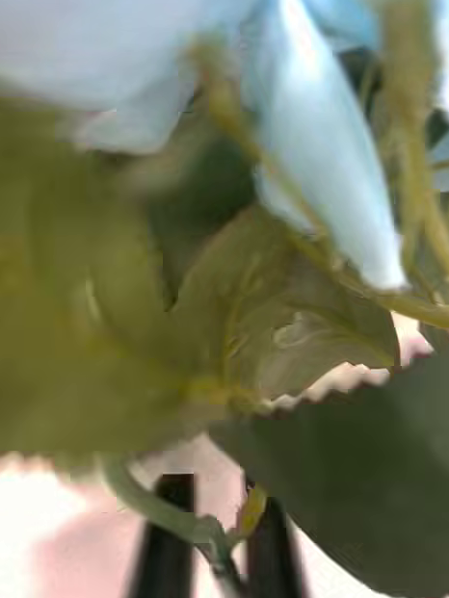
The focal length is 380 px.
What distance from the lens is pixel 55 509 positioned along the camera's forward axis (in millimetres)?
98

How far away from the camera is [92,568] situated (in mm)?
104

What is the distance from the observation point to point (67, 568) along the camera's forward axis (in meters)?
0.101

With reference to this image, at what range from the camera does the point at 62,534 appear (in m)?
0.100

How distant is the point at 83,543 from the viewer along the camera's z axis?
0.102 meters

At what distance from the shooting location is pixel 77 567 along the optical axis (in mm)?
102
